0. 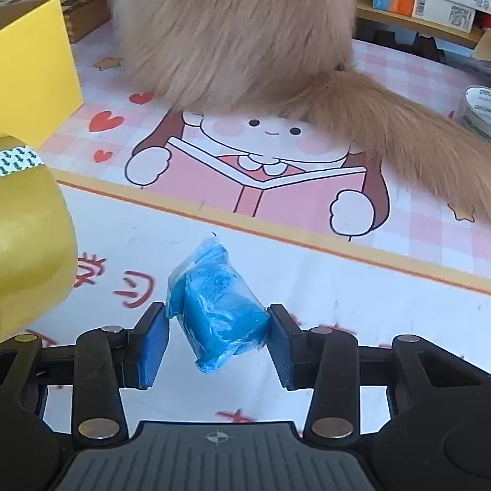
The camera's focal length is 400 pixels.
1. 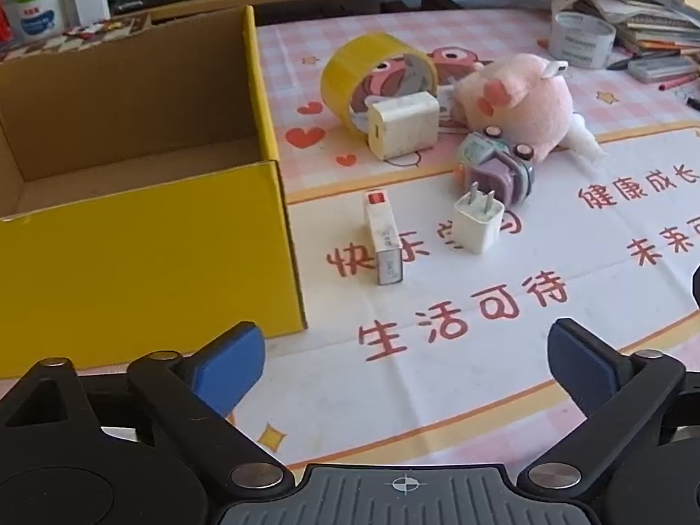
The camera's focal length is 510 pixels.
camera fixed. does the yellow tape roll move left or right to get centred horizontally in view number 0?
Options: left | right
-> right
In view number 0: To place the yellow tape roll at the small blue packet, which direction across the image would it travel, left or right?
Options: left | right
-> right
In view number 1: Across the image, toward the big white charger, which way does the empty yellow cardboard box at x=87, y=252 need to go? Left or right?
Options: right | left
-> right
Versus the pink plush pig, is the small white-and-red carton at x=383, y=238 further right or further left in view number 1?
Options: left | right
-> left
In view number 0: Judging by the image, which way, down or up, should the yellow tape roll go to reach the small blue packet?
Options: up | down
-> down
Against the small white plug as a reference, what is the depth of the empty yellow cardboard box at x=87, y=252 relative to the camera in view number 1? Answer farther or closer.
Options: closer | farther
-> closer
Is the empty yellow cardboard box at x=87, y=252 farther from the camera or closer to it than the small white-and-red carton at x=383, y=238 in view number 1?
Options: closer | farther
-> closer
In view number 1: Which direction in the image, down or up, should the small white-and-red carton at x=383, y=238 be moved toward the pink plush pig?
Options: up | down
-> up
